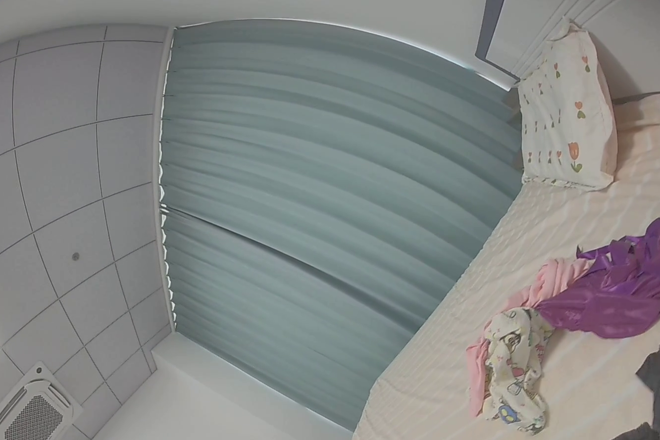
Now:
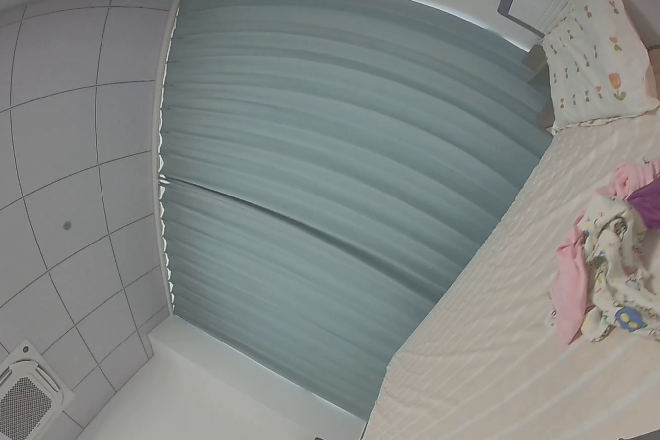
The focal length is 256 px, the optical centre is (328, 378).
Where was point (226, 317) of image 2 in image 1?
[224, 336]
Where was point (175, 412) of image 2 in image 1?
[177, 424]
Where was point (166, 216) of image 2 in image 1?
[168, 242]
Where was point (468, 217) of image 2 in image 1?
[445, 255]
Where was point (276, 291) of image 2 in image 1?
[270, 316]
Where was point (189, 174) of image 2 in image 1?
[188, 206]
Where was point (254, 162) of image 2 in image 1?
[248, 200]
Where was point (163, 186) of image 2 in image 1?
[164, 215]
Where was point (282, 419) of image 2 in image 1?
[277, 432]
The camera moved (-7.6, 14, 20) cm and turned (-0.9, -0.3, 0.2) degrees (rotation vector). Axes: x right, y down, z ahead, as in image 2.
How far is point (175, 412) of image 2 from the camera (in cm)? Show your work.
Match in image 1: (177, 424)
Lens distortion: too large to triangulate
Depth ≈ 273.2 cm
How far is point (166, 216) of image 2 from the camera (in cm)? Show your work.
Match in image 1: (168, 242)
Lens distortion: too large to triangulate
Depth ≈ 194.8 cm
